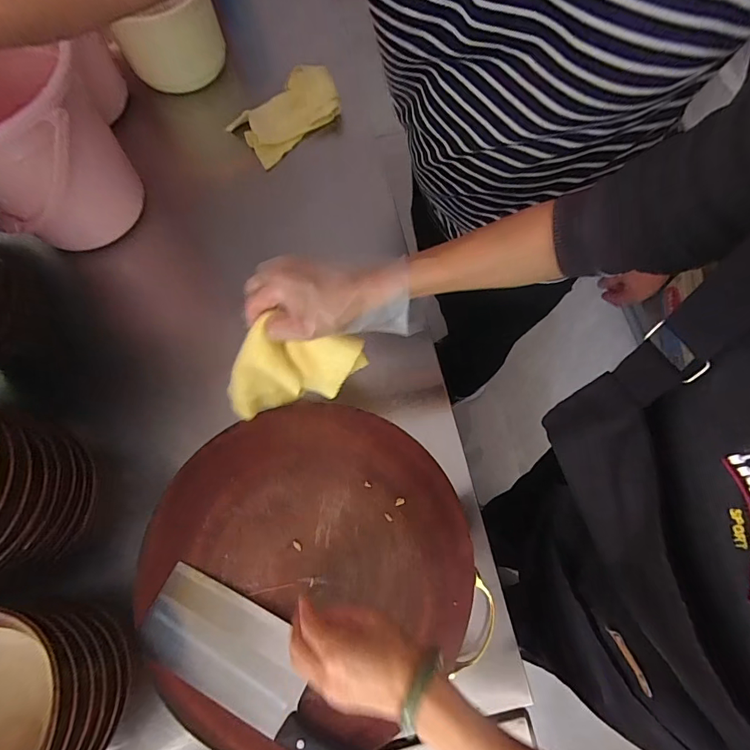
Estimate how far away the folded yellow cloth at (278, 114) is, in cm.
73.6
